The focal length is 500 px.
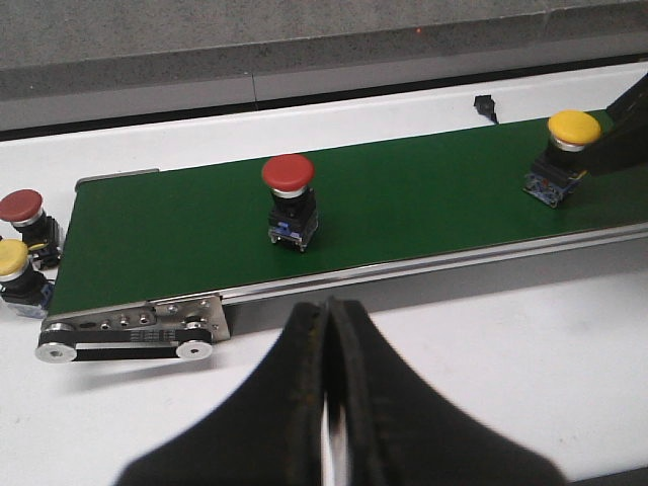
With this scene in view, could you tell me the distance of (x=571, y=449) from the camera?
36.2cm

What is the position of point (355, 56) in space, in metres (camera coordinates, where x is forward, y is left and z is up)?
(0.616, -0.038, 0.203)

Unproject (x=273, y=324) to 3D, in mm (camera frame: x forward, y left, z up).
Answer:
(441, 45, -92)

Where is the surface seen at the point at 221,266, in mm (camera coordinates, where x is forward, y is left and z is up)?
(398, 83, -37)

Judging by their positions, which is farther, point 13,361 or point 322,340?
point 13,361

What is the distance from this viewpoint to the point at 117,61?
575 mm

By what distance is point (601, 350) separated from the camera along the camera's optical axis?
1.350 ft

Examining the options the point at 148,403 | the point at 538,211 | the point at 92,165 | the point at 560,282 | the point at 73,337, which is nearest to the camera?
the point at 73,337

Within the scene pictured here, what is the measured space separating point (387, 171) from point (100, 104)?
0.383 m

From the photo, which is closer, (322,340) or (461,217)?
(322,340)

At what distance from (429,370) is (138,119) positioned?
47.7 cm

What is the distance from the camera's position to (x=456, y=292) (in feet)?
1.495

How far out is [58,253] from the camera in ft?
1.583

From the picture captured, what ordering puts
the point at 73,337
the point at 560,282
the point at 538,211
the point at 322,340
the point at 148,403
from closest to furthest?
the point at 322,340 < the point at 73,337 < the point at 148,403 < the point at 538,211 < the point at 560,282

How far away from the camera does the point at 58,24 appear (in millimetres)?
629

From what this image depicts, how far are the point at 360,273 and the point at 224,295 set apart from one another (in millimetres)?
109

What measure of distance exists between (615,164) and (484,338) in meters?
0.171

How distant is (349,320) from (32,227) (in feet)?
1.446

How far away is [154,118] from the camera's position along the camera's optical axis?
0.647 meters

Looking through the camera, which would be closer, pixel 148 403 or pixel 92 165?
pixel 148 403

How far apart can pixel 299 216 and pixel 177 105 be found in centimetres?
34.7

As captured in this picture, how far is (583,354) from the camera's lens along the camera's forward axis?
41.0cm

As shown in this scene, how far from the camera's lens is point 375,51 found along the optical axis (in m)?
0.613
